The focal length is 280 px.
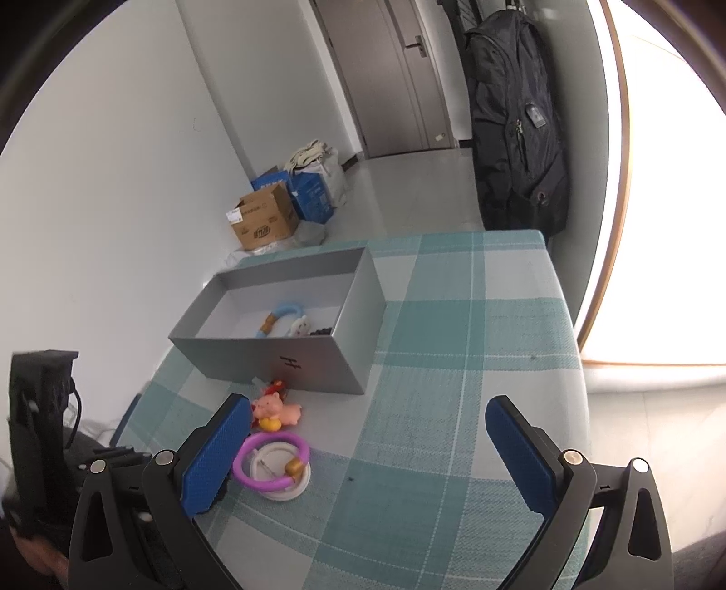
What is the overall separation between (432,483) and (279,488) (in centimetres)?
9.1

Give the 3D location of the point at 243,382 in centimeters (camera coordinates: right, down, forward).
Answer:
(-11.5, 6.1, 23.1)

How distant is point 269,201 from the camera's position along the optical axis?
1064mm

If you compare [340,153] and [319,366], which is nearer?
[319,366]

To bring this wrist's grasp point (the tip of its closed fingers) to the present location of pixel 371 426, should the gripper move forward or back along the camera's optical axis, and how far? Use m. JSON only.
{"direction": "forward", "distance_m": 0.046}

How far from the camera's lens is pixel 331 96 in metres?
1.864

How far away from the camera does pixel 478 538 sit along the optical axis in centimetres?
10.5

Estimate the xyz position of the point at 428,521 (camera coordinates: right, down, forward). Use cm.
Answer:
(3.2, 11.3, 12.1)

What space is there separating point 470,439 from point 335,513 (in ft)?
0.308

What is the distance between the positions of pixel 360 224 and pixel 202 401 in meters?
1.269

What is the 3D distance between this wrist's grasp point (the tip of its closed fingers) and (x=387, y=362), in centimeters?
8.3

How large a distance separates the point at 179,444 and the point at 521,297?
33.7 centimetres

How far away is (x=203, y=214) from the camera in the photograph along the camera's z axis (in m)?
1.028

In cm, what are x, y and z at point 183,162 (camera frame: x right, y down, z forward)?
(-80.2, -65.8, 86.8)

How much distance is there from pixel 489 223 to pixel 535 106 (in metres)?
0.254

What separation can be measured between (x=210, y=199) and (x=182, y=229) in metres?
0.211

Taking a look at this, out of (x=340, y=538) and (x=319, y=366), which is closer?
(x=340, y=538)

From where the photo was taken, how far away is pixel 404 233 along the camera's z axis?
119.2 cm

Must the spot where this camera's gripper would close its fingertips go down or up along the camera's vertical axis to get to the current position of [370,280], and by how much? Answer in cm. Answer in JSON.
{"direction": "up", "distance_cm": 6.4}

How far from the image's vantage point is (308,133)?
1.683 metres

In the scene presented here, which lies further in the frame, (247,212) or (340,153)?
(340,153)

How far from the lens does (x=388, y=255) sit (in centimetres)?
31.9

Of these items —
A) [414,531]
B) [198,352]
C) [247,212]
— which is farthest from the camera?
[247,212]

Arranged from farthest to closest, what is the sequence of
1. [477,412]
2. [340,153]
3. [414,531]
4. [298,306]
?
[340,153] > [298,306] > [477,412] > [414,531]

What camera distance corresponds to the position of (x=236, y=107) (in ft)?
3.527

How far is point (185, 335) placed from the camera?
0.767 ft

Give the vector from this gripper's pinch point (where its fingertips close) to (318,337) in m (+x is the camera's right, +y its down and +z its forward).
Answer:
(-0.030, -0.024, 0.028)
